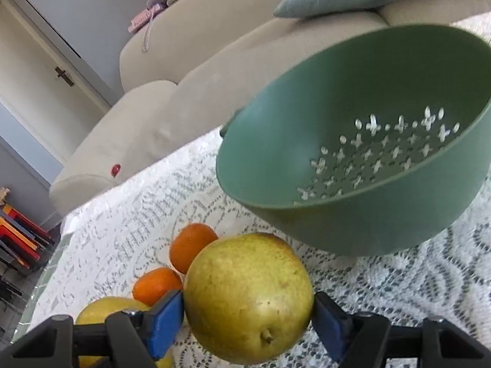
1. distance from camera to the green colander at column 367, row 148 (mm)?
I'd estimate 268 mm.
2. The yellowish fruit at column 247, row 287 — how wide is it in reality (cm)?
About 5.2 cm, judging by the image.
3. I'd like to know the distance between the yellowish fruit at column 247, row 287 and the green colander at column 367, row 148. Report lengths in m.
0.204 m
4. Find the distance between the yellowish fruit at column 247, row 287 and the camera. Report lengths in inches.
4.6 in, roughly.
